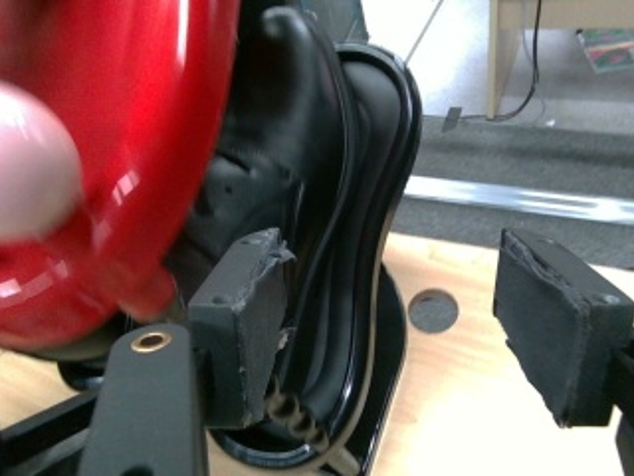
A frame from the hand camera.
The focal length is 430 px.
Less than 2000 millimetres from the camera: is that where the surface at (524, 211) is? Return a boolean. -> True
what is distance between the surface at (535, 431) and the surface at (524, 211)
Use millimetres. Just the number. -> 1033
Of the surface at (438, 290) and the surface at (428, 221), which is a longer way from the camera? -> surface at (428, 221)
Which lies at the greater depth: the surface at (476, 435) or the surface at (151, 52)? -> surface at (476, 435)
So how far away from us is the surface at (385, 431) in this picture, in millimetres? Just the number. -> 362
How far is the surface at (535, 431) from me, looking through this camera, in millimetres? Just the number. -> 326
